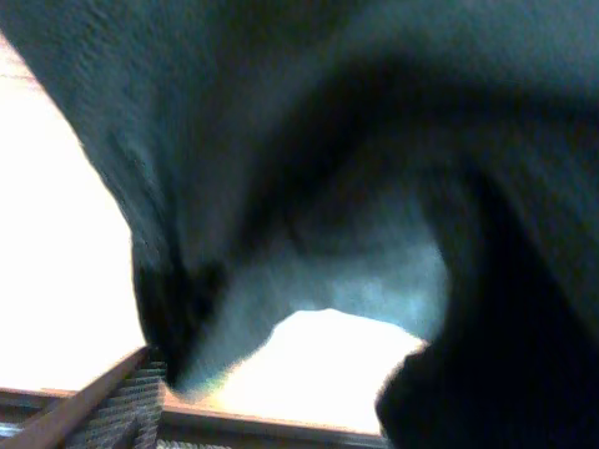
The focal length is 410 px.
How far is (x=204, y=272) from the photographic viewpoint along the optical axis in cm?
10.0

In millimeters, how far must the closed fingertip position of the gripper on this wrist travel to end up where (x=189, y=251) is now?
36

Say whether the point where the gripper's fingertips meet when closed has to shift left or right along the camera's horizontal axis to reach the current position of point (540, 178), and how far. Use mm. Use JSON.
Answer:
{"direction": "right", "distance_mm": 51}

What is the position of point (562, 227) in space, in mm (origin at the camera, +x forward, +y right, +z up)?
(82, 53, -1)

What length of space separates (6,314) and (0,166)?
0.09 metres

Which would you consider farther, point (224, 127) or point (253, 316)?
point (253, 316)

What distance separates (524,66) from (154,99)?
0.07 metres

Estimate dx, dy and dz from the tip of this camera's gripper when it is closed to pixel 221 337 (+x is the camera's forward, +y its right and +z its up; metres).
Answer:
(0.014, -0.017, 0.003)

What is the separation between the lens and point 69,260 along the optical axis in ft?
0.42

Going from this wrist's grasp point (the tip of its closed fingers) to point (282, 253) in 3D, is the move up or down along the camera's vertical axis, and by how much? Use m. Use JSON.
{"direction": "up", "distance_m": 0.027}

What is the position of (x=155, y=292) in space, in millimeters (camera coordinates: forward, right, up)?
(106, -38, -18)

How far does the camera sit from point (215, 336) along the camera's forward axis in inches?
4.27

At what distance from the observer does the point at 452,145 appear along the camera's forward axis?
0.08 m

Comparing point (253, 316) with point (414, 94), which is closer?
point (414, 94)

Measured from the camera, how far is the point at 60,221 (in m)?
0.11

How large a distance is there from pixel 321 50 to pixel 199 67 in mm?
22

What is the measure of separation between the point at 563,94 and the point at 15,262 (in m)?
0.16

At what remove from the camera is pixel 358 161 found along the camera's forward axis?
0.08 m

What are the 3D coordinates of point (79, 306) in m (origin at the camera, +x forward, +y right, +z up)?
(0.152, -0.085, -0.031)

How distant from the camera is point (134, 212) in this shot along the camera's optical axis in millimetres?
97

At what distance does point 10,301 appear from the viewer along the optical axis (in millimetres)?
152

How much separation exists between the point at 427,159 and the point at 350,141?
16mm

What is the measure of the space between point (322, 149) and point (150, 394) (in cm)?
6.8

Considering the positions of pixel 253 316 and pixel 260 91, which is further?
pixel 253 316

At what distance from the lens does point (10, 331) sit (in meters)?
0.17
